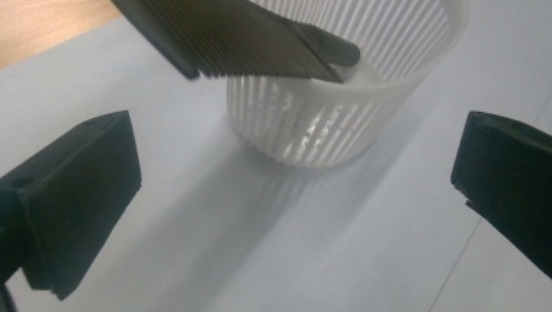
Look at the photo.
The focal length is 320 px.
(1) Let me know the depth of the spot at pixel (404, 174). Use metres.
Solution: The range from the camera to the spot at pixel (404, 174) is 0.221 m.
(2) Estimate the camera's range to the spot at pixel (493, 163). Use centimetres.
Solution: The spot at pixel (493, 163) is at a depth of 7.5 cm.
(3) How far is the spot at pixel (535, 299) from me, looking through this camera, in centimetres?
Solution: Along the camera's viewing axis, the spot at pixel (535, 299) is 19.3 cm out.
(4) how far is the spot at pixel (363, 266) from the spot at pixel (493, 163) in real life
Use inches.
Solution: The estimated distance from the spot at pixel (363, 266) to the spot at pixel (493, 163) is 5.1 in.
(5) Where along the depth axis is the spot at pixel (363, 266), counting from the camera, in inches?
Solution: Along the camera's viewing axis, the spot at pixel (363, 266) is 7.4 in out.
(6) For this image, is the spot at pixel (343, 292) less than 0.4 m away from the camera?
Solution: yes
